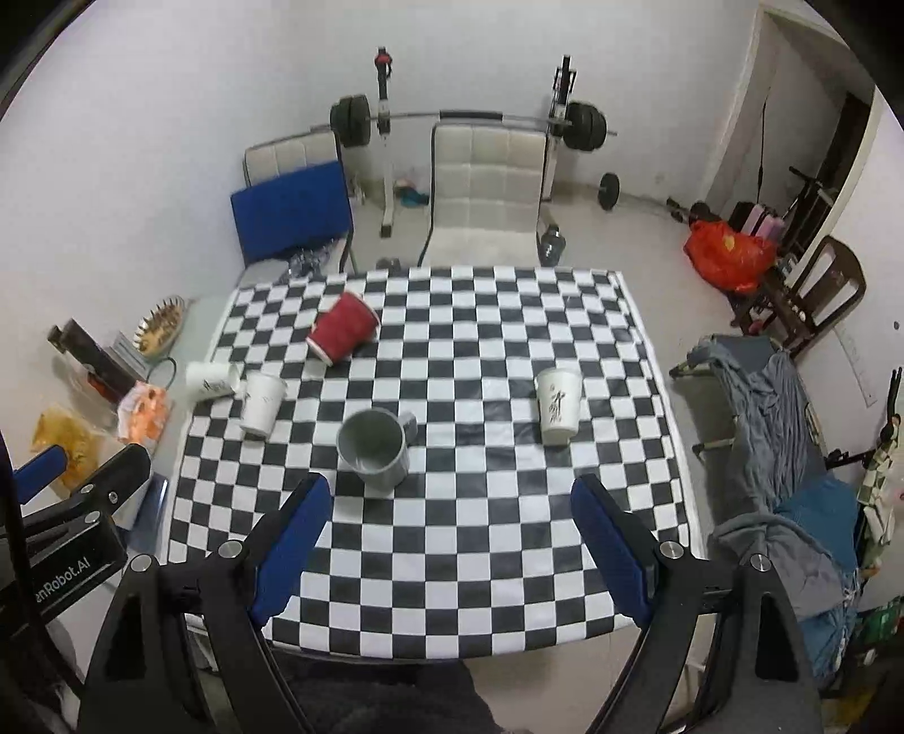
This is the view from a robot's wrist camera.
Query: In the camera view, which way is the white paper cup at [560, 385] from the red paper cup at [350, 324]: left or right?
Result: right
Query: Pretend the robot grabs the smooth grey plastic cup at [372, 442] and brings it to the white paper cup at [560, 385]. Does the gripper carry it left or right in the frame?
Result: right
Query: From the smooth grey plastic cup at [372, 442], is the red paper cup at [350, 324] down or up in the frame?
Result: up
